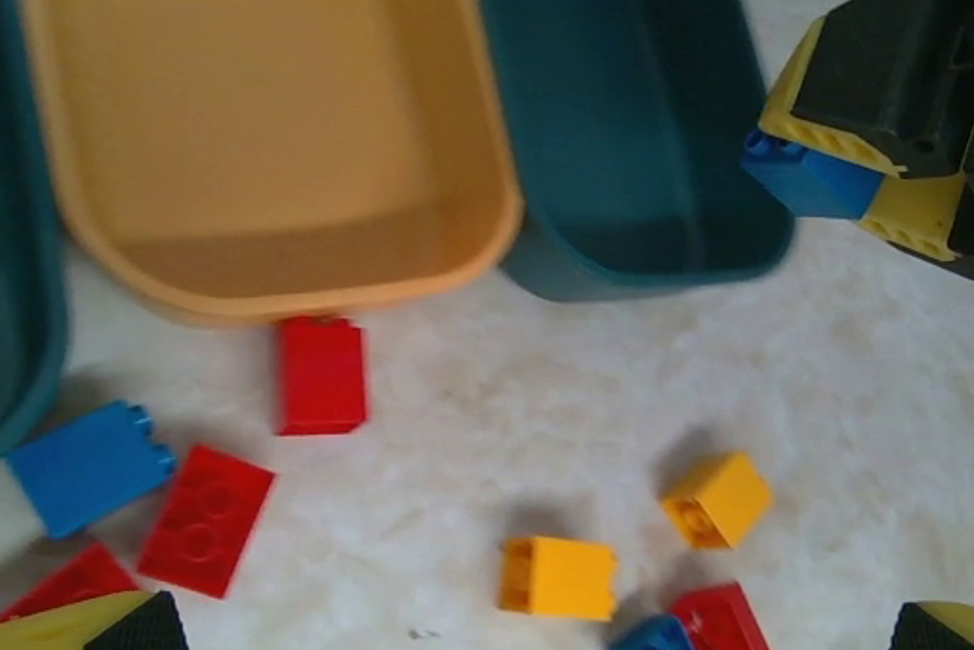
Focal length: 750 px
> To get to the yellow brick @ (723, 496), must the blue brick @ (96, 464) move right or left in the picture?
Right
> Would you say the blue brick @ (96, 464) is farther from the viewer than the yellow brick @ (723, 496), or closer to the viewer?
Closer
